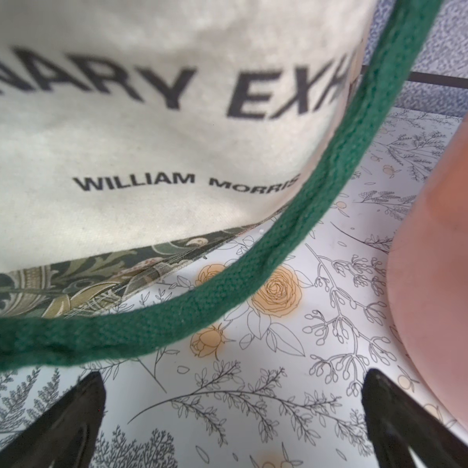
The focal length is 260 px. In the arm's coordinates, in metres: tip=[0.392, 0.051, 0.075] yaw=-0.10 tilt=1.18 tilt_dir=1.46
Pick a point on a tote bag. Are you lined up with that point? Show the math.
Tote bag: pixel (95, 142)
Going straight down, the gripper lands at: (229, 412)
Offset right in the image ≈ -0.036 m
Offset up in the image ≈ 0.038 m
Image right, in the arm's axes = (cos(yaw), sin(yaw)) = (cos(-0.10), sin(-0.10)) = (0.995, -0.100)
Image up, in the arm's axes = (-sin(yaw), cos(yaw)) = (0.100, 0.995)
Move = offset right × image right + offset up × image up = -0.036 × (0.995, -0.100) + 0.038 × (0.100, 0.995) = (-0.032, 0.041) m
New position = tip + move = (0.392, 0.051) + (-0.032, 0.041) = (0.360, 0.092) m
Distance to move = √((-0.032)² + 0.041²) = 0.052 m
Lined up (within 0.02 m)? 0.052 ≥ 0.02, so no
